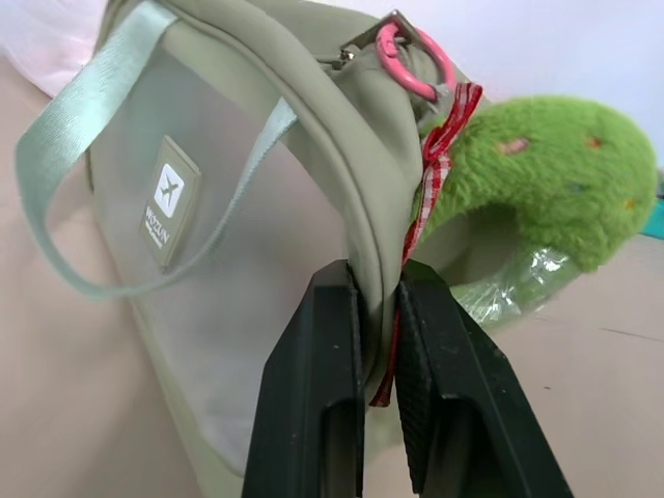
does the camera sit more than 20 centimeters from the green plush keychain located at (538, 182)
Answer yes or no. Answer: No
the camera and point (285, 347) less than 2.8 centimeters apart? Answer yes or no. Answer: No
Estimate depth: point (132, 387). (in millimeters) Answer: Around 182 millimeters
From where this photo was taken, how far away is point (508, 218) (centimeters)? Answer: Around 10.0 centimeters
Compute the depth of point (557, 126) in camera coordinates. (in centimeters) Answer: Around 8.6 centimeters
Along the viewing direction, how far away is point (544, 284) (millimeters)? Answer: Around 99 millimeters
